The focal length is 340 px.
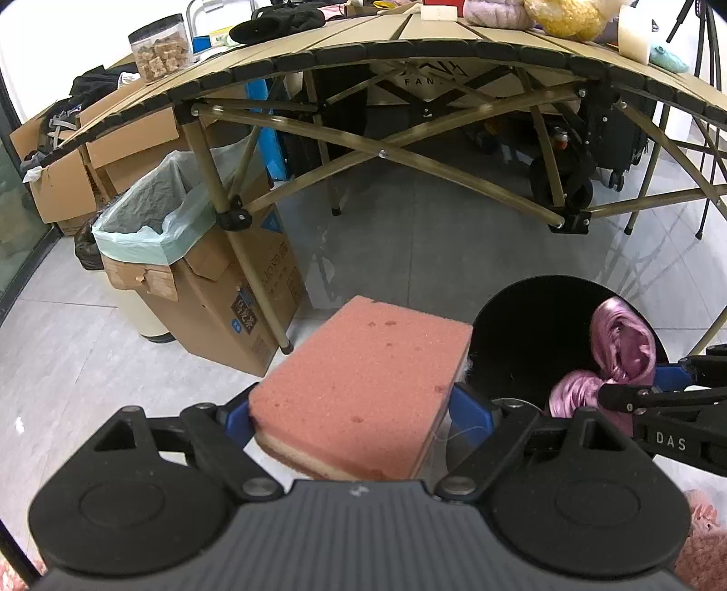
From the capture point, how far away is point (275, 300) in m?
0.596

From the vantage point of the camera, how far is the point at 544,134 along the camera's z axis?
0.354 metres

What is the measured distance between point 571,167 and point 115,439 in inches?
35.36

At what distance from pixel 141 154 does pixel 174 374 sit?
24.88 inches

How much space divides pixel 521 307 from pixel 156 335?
71.1 cm

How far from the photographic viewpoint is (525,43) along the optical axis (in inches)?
5.82

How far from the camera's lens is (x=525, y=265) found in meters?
0.690

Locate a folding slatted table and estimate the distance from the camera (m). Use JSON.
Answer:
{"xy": [409, 50], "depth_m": 0.157}

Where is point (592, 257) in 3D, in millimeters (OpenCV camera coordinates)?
(562, -113, 681)

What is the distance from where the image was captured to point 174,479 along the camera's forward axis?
0.181 feet

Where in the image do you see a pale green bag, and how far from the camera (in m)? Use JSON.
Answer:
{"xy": [155, 214], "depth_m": 0.509}

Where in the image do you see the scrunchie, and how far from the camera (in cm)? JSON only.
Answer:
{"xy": [623, 355], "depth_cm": 17.7}

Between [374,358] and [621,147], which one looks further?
[621,147]

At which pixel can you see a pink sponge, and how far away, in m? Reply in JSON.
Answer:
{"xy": [364, 387], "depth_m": 0.127}

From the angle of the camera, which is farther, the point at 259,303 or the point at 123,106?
the point at 259,303

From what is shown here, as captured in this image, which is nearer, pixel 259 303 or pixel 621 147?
pixel 259 303

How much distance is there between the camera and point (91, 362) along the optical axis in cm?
68.0

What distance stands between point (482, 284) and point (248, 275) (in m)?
0.462

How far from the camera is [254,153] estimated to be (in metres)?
0.454

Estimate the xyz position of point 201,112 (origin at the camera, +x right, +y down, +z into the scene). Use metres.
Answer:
(-0.161, -0.191, 0.273)

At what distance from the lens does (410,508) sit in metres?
0.054
